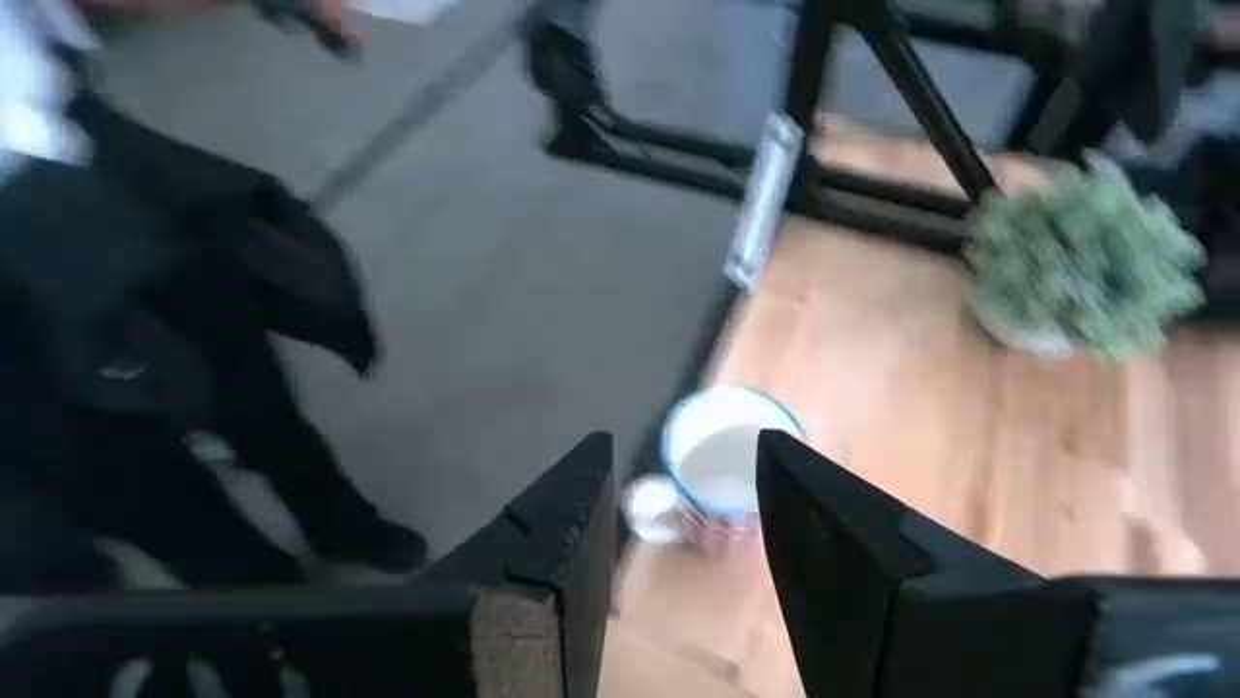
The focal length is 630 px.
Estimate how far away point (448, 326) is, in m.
1.687
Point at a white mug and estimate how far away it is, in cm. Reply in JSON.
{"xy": [721, 466], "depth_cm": 37.6}
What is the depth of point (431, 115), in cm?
234.2
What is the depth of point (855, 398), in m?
0.515
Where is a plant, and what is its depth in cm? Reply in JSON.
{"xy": [1078, 258], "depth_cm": 44.0}
